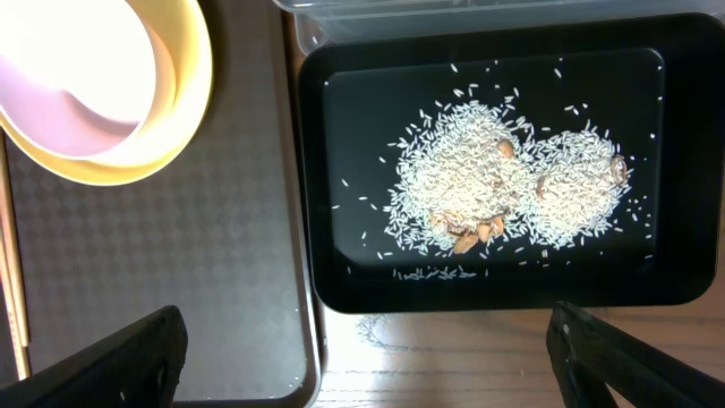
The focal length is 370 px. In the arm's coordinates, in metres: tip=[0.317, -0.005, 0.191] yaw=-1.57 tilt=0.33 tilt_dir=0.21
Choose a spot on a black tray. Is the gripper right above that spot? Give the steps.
Black tray: pixel (640, 60)
Where the gripper would land: (378, 218)
Error right in the picture ~ 0.188 m
Error up in the picture ~ 0.119 m
Picture right, in the arm's axes = (cos(yaw), sin(yaw)) = (cos(-1.57), sin(-1.57)) = (0.001, -1.000)
Picture up, in the arm's axes = (-sin(yaw), cos(yaw)) = (1.000, 0.001)
Move = error right * picture right + error up * picture up = 0.188 * (0.001, -1.000) + 0.119 * (1.000, 0.001) = (0.119, -0.188) m
Goal = tip + move = (0.317, -0.005) + (0.119, -0.188) = (0.436, -0.193) m
Distance to move = sqrt(0.119**2 + (-0.188)**2) = 0.222 m
Lined up (within 0.02 m)? 0.222 >= 0.02, so no
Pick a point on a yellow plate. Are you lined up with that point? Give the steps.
Yellow plate: pixel (172, 16)
Where the gripper would land: (378, 218)
Error right in the picture ~ -0.156 m
Error up in the picture ~ 0.153 m
Picture right, in the arm's axes = (cos(yaw), sin(yaw)) = (cos(-1.57), sin(-1.57)) = (0.001, -1.000)
Picture up, in the arm's axes = (-sin(yaw), cos(yaw)) = (1.000, 0.001)
Move = error right * picture right + error up * picture up = -0.156 * (0.001, -1.000) + 0.153 * (1.000, 0.001) = (0.153, 0.156) m
Goal = tip + move = (0.317, -0.005) + (0.153, 0.156) = (0.470, 0.151) m
Distance to move = sqrt(0.153**2 + 0.156**2) = 0.219 m
Lined up (within 0.02 m)? 0.219 >= 0.02, so no
